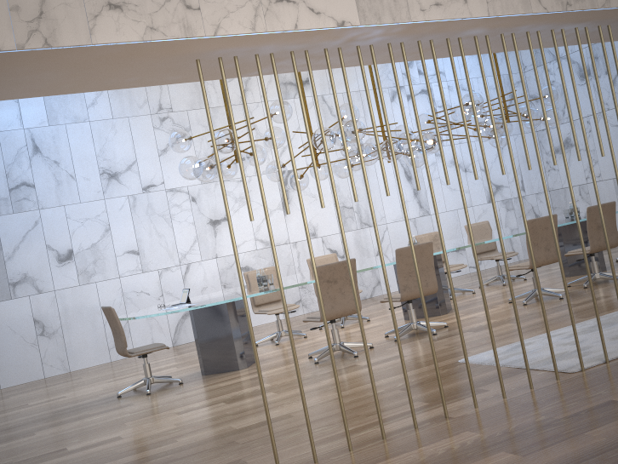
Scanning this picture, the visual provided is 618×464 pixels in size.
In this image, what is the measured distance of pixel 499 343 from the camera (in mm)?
7054

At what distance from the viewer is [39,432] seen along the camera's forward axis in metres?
7.02

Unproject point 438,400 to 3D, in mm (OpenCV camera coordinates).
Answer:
(912, 1186, 5378)

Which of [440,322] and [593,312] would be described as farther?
[440,322]

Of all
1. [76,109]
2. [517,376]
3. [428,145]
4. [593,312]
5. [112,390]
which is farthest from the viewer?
[76,109]

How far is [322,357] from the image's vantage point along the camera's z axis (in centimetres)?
791

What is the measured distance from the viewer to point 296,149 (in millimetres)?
13271

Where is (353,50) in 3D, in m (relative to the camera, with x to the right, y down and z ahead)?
(0.31, -1.24, 5.18)

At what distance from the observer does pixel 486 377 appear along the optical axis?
5801 mm

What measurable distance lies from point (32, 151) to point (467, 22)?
8.15 meters

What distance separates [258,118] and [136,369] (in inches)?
196

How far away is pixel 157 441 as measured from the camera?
5.74 m

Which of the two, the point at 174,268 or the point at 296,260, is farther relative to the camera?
the point at 296,260

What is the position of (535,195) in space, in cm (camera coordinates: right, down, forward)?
(461, -75, 1557)

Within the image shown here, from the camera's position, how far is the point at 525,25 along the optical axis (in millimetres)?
5525

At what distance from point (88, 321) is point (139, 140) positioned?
2.98 m

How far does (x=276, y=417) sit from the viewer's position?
5.79 m

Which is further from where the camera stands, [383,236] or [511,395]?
[383,236]

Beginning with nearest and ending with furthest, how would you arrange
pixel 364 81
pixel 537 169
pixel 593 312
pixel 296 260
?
1. pixel 364 81
2. pixel 593 312
3. pixel 296 260
4. pixel 537 169

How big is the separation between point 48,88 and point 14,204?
7.19 meters

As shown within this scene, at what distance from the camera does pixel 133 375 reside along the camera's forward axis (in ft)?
31.6

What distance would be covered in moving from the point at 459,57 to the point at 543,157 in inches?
108

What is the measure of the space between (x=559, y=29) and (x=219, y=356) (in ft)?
16.0
